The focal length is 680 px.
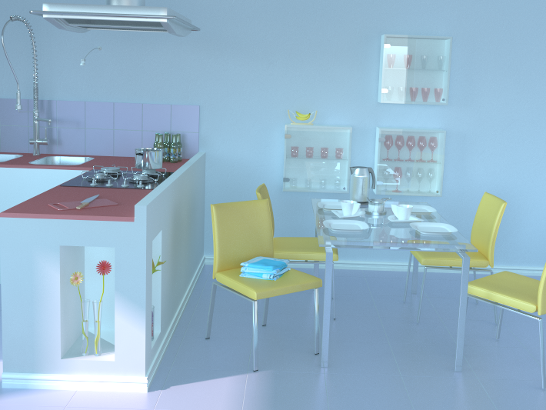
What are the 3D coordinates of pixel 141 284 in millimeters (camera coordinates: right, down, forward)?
(-547, 328, 2873)

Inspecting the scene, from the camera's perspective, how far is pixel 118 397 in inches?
114

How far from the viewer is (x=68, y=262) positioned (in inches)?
117

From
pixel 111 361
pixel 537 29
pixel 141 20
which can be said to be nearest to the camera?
pixel 111 361

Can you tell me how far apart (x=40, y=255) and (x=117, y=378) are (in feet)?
2.00

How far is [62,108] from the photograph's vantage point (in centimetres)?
470

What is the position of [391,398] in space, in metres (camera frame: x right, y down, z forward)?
(0.51, 0.82, 2.95)

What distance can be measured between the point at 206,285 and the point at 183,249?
0.59m

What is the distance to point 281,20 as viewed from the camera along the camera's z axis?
4.56m

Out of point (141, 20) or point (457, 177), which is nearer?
point (141, 20)

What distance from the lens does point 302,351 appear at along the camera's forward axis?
3.42 meters

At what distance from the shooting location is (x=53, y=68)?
4.66 meters

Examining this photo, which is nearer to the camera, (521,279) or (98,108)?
(521,279)

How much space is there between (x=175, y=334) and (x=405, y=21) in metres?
2.55

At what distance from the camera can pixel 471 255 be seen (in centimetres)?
386

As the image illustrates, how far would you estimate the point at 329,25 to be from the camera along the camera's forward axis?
15.0 ft

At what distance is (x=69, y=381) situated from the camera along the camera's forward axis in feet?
9.68

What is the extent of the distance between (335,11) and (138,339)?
267 centimetres

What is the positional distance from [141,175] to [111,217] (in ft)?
3.01

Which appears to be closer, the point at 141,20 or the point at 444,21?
the point at 141,20

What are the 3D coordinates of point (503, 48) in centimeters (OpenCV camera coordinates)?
(157, -107, 456)

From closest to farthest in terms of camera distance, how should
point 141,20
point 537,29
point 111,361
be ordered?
point 111,361 → point 141,20 → point 537,29

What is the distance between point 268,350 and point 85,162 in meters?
1.82
